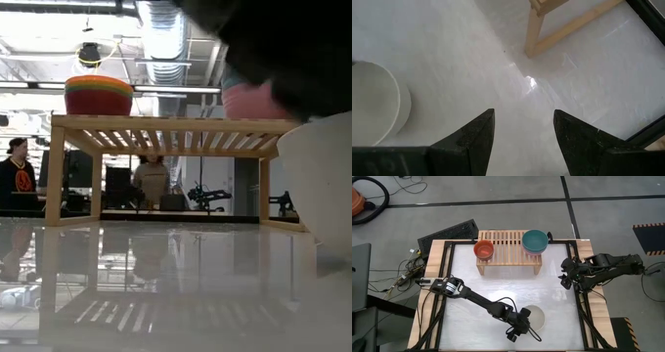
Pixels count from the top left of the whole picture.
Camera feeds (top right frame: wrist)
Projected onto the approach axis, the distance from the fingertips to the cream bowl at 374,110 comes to 19.0 centimetres.
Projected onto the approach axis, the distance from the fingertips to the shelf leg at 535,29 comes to 15.6 centimetres.
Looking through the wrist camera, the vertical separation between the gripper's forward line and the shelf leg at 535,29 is 5.7 centimetres up.
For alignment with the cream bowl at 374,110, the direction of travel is left.
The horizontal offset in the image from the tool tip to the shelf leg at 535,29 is 2.7 centimetres right.
